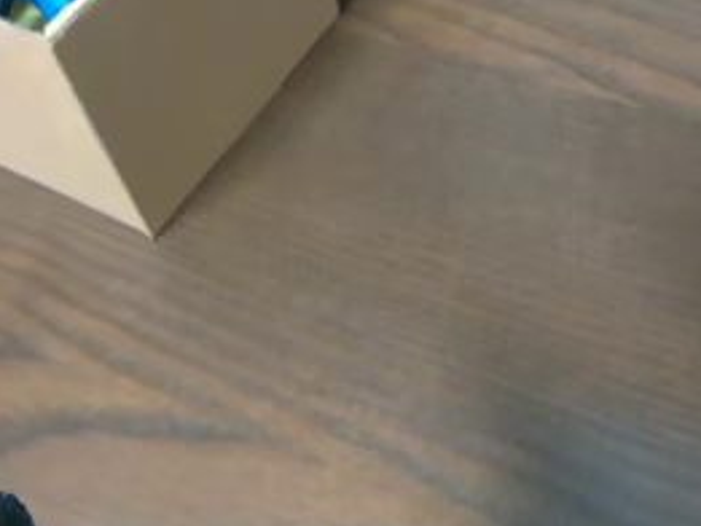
<question>I'm trying to figure out if the point at <14, 293> or the point at <371, 468> is closer to the camera. Which?</question>
<answer>point at <371, 468></answer>
<question>depth of the point at <79, 500>
Report lengths in cm. No need to be exact.</question>
<answer>28</answer>
<question>Is the point at <108, 267> further back in the scene than the point at <49, 516>?</question>
<answer>Yes.</answer>
<question>Along the viewing direction, how far away is the point at <602, 55>? Report lengths in cm. No need to be exact.</question>
<answer>36</answer>
<question>I want to know how far the point at <353, 248> is from the camera. Report lengths in cm. No need to be exact.</question>
<answer>32</answer>
<question>Between the point at <79, 500> and the point at <108, 267>, what's the distance? Report lengths in cm. No need to be exact.</question>
<answer>9</answer>
<question>distance the point at <371, 468> and the point at <49, 516>
Report lengths in cm. No need to be exact.</question>
<answer>10</answer>
